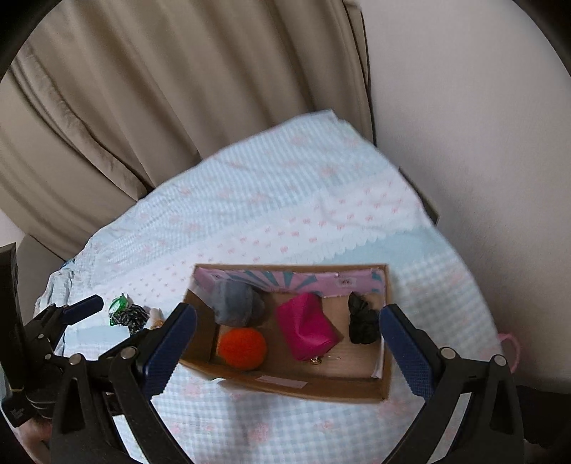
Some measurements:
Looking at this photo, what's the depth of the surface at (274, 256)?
Around 17.1 inches
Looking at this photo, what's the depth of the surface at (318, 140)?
Around 22.7 inches
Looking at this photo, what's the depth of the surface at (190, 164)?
Around 33.7 inches
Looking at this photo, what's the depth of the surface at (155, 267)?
Around 21.5 inches
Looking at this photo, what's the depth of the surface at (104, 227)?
Around 33.2 inches
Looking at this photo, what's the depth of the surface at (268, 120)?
Around 29.0 inches
